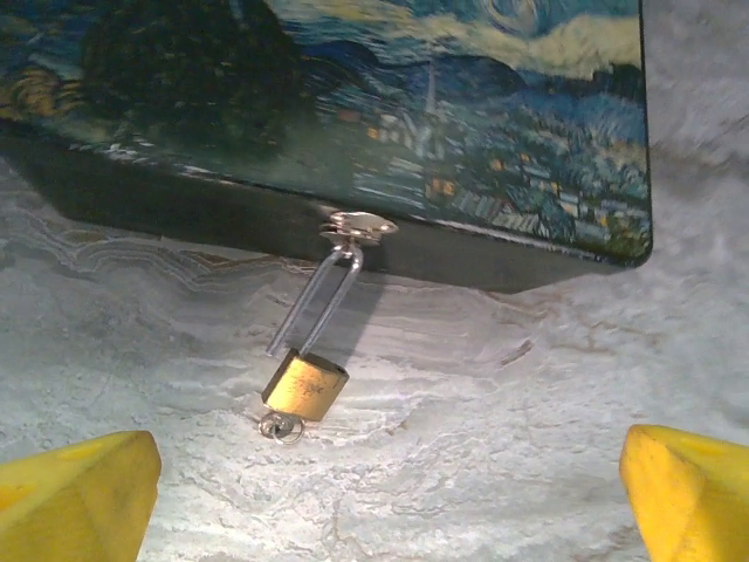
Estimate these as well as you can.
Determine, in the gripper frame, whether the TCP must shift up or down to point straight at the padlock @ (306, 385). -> down
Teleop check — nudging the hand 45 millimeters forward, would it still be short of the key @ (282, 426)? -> yes
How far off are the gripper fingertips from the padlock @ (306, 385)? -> approximately 108 millimeters
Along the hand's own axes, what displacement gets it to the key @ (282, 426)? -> 47 millimeters left / 77 millimeters down / 90 millimeters forward
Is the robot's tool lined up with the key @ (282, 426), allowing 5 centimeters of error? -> no
